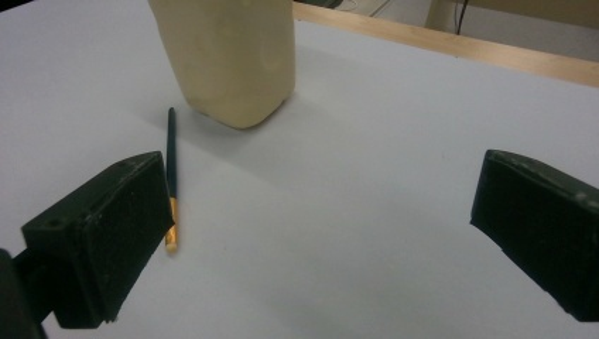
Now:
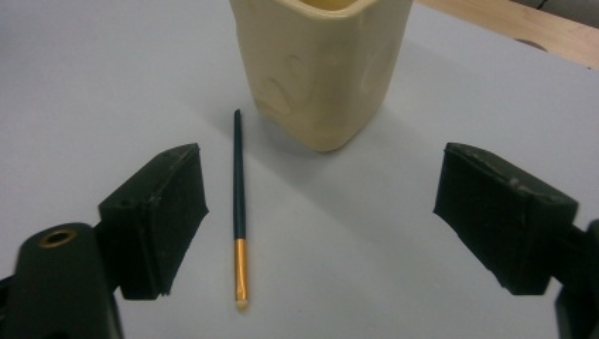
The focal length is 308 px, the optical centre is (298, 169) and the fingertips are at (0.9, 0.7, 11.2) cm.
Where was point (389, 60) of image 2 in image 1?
[285, 45]
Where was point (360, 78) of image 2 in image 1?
[259, 53]
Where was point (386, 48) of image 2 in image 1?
[278, 32]
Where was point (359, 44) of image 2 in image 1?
[248, 20]
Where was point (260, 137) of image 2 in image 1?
[192, 126]
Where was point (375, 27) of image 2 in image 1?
[259, 7]
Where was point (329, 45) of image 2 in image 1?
[223, 20]
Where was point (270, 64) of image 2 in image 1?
[188, 53]
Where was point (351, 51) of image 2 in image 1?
[242, 25]
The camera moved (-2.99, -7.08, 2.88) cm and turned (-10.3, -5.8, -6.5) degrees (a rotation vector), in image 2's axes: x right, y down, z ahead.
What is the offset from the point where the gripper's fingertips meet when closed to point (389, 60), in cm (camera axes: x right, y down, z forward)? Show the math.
Match in image 1: (285, 45)
Lens distortion: small
Corrected for the turn = (285, 45) rotated by (10.3, 5.8, 6.5) degrees = (335, -25)
Disparity in y = -25 − 60 = -85 px
Pixels from centre = -25 − 169 = -194 px
Depth = (focal length × move down − pixels from centre × move ahead) ÷ disparity = (308 × (-7.08) − (-194) × 2.88) ÷ (-85) = (-2180.64 − (-558.72)) ÷ (-85) = -1621.92 ÷ (-85) = 19.1 cm
Right of the camera = (x − centre x) × depth ÷ focal length = (389 − 298) × 19.1 ÷ 308 = 5.6 cm
Down from the camera = (y − centre y) × depth ÷ focal length = (60 − 169) × 19.1 ÷ 308 = -6.8 cm
From the fingertips = (right, down, depth) − fingertips = (5.6, -6.8, 19.1) − (0.9, 0.7, 11.2) = (4.7, -7.5, 7.9) cm
Is that point where the fingertips would close? no
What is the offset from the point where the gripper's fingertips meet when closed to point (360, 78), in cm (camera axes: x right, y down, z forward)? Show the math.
Match in image 1: (259, 53)
Lens distortion: small
Corrected for the turn = (259, 53) rotated by (10.3, 5.8, 6.5) degrees = (306, -17)
Disparity in y = -17 − 78 = -95 px
Pixels from centre = -17 − 169 = -186 px
Depth = (focal length × move down − pixels from centre × move ahead) ÷ disparity = (308 × (-7.08) − (-186) × 2.88) ÷ (-95) = (-2180.64 − (-535.68)) ÷ (-95) = -1644.96 ÷ (-95) = 17.3 cm
Right of the camera = (x − centre x) × depth ÷ focal length = (360 − 298) × 17.3 ÷ 308 = 3.5 cm
Down from the camera = (y − centre y) × depth ÷ focal length = (78 − 169) × 17.3 ÷ 308 = -5.1 cm
From the fingertips = (right, down, depth) − fingertips = (3.5, -5.1, 17.3) − (0.9, 0.7, 11.2) = (2.6, -5.8, 6.1) cm
Is that point where the fingertips would close? no
